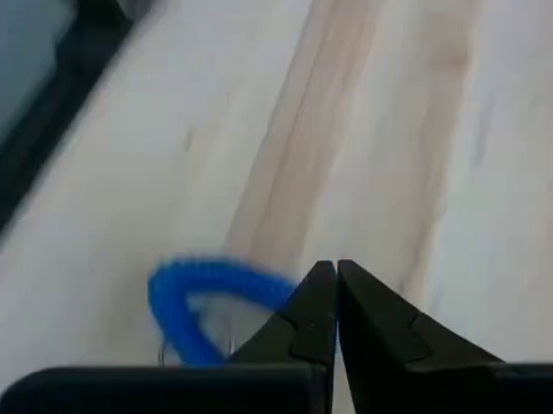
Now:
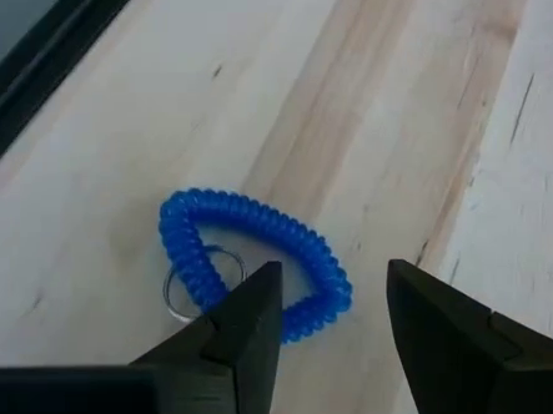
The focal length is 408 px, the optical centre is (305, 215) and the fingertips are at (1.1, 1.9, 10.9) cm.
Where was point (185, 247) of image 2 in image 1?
[174, 316]
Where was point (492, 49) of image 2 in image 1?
[447, 80]
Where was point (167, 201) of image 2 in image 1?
[154, 276]
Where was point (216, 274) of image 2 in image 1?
[205, 338]
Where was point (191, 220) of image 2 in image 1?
[178, 288]
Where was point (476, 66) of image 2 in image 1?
[433, 99]
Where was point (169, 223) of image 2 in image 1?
[157, 294]
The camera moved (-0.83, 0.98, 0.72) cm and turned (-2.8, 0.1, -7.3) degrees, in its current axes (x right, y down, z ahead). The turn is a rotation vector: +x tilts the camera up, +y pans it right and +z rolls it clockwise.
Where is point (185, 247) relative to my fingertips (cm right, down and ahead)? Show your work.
Same point in image 1: (174, 316)
Lens distortion: small
Corrected for the turn = (174, 316) rotated by (2.8, -0.1, 7.3) degrees = (164, 278)
Disparity in y = 278 - 247 = 31 px
Pixels from centre = 278 - 215 = 63 px
Depth = (focal length · move down - pixels from centre · move ahead) / disparity = (408 · 0.98 - 63 · 0.72) / 31 = (399.84 - 45.36) / 31 = 354.48 / 31 = 11.4 cm
Right of the camera = (x - centre x) · depth / focal length = (185 - 305) · 11.4 / 408 = -3.4 cm
Down from the camera = (y - centre y) · depth / focal length = (247 - 215) · 11.4 / 408 = 0.9 cm
From the fingertips = (right, down, depth) - fingertips = (-3.4, 0.9, 11.4) - (1.1, 1.9, 10.9) = (-4.5, -1.0, 0.5) cm
Is that point where the fingertips would close? maybe
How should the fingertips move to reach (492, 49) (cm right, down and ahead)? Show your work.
Same point in image 1: (447, 80)
Lens distortion: small, but there's too little parallax to triangulate reliably
Depth ≈ 17.1 cm
Right of the camera = (x - centre x) · depth / focal length = (492 - 305) · 17.1 / 408 = 7.8 cm
Down from the camera = (y - centre y) · depth / focal length = (49 - 215) · 17.1 / 408 = -7.0 cm
From the fingertips = (right, down, depth) - fingertips = (7.8, -7.0, 17.1) - (1.1, 1.9, 10.9) = (6.7, -8.9, 6.2) cm
Is that point where the fingertips would close? no
